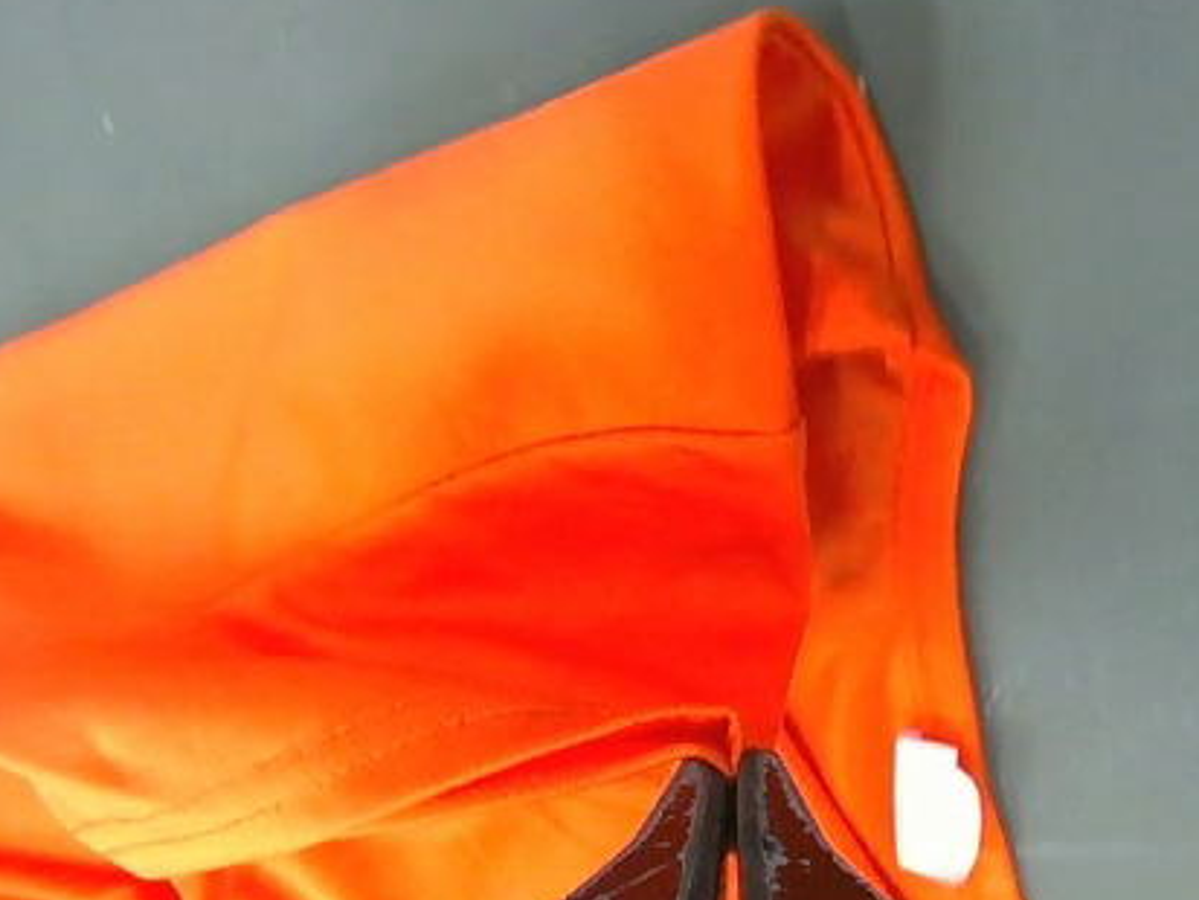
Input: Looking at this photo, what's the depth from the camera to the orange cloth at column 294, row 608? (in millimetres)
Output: 218
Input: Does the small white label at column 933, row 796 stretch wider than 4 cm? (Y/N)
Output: N
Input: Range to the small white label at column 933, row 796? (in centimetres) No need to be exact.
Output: 22
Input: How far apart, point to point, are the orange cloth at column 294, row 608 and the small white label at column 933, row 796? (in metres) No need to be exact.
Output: 0.13
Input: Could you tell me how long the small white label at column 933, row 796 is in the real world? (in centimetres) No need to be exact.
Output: 3
